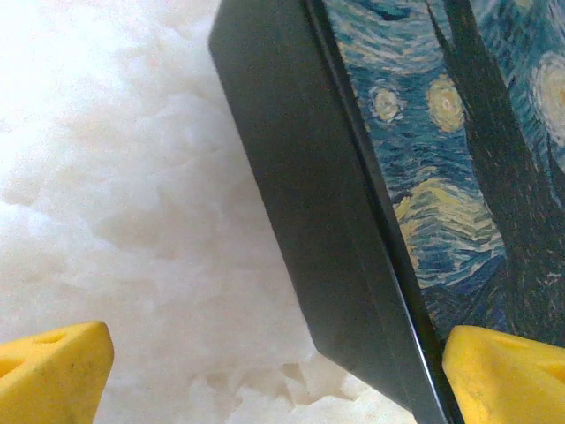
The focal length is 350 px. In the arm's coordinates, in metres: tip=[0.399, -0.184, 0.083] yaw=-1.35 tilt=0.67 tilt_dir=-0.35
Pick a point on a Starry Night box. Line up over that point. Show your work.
Starry Night box: pixel (458, 159)
Going straight down, the gripper lands at: (218, 303)
Offset right in the picture ~ 0.047 m
Offset up in the picture ~ 0.051 m
Picture right, in the arm's axes = (cos(yaw), sin(yaw)) = (cos(-1.35), sin(-1.35)) = (0.219, -0.976)
Picture up, in the arm's axes = (-sin(yaw), cos(yaw)) = (0.976, 0.219)
Move = offset right * picture right + offset up * picture up = 0.047 * (0.219, -0.976) + 0.051 * (0.976, 0.219) = (0.060, -0.035) m
New position = tip + move = (0.399, -0.184) + (0.060, -0.035) = (0.459, -0.219) m
Distance to move = sqrt(0.060**2 + (-0.035)**2) = 0.069 m
Lined up before the move (within 0.02 m)? 0.069 >= 0.02, so no
